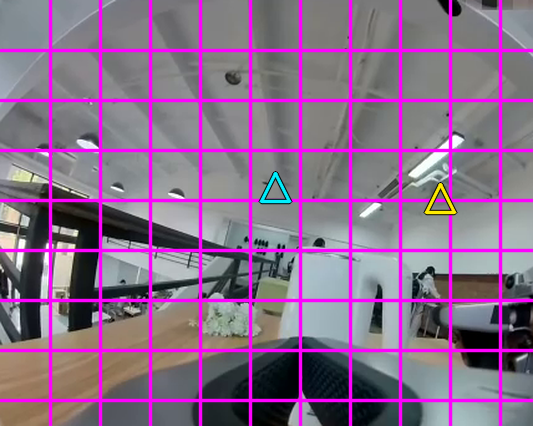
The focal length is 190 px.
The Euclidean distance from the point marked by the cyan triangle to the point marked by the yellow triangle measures 5.25 meters.
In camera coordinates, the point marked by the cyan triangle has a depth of 7.00 meters.
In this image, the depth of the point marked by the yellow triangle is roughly 3.47 meters.
